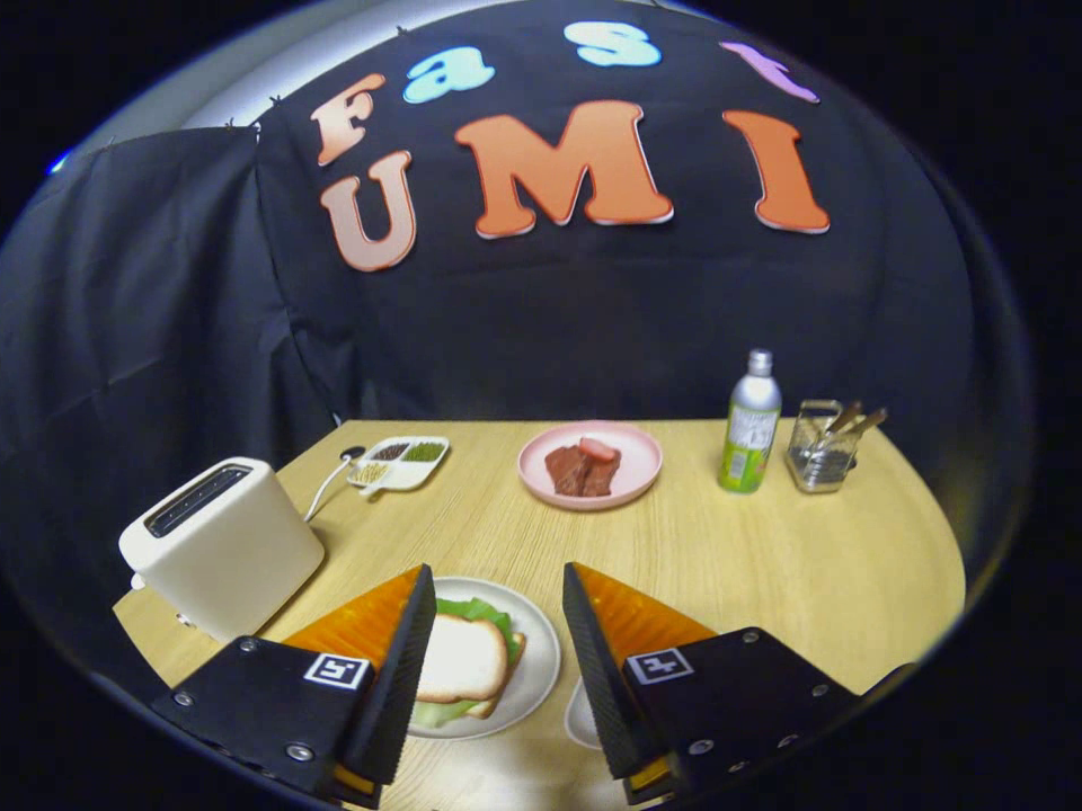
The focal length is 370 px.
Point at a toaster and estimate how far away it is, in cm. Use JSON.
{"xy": [224, 547], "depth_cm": 26.6}
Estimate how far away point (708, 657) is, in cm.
5.9
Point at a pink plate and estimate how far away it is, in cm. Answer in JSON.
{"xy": [641, 463], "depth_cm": 49.5}
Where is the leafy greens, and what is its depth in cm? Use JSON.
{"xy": [480, 611], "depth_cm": 29.5}
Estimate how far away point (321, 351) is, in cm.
101.0
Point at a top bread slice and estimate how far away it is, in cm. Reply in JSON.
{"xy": [463, 660], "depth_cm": 22.9}
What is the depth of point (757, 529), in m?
0.329
